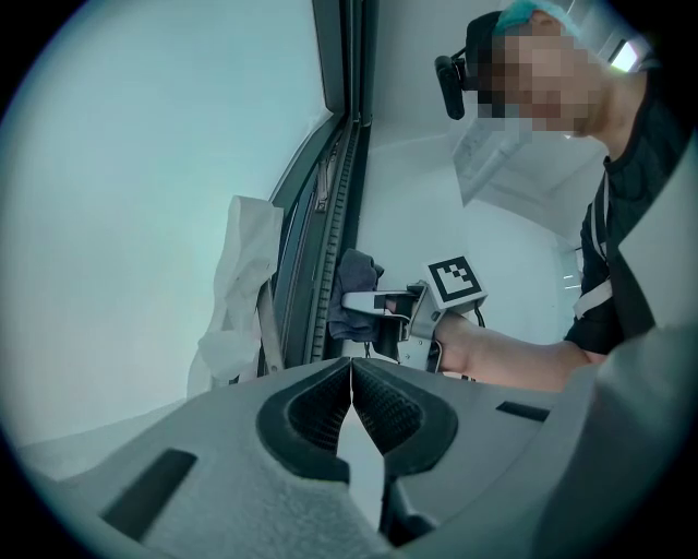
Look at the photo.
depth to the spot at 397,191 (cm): 36.2
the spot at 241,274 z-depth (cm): 20.2
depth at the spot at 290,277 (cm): 29.6
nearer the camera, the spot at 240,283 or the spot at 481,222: spot at 240,283
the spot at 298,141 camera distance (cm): 30.2
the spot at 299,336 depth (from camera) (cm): 26.3
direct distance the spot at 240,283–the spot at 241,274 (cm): 1.2
